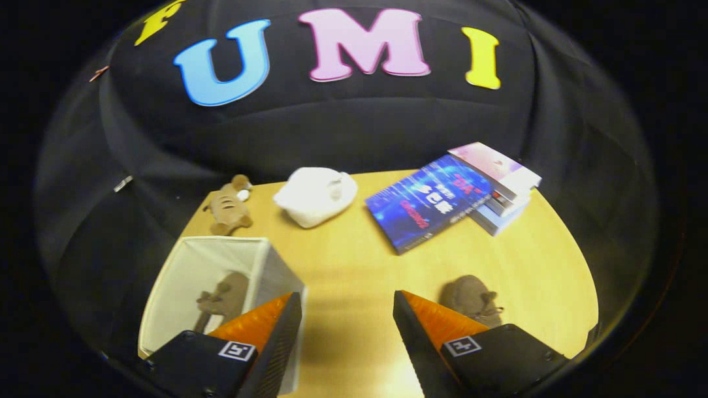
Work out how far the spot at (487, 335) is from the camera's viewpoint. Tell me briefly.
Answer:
The spot at (487, 335) has a depth from the camera of 6.1cm.
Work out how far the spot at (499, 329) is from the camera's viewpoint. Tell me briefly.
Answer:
The spot at (499, 329) has a depth from the camera of 6.2cm.
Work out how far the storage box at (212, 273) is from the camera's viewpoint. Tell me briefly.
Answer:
The storage box at (212, 273) has a depth from the camera of 33.1cm.
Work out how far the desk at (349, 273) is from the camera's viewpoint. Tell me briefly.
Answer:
The desk at (349, 273) has a depth from the camera of 38.9cm.
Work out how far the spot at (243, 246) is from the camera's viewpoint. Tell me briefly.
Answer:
The spot at (243, 246) has a depth from the camera of 28.9cm.
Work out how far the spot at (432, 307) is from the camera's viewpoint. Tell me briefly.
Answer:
The spot at (432, 307) has a depth from the camera of 10.7cm.
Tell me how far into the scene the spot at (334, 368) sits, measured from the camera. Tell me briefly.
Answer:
The depth of the spot at (334, 368) is 22.8cm.
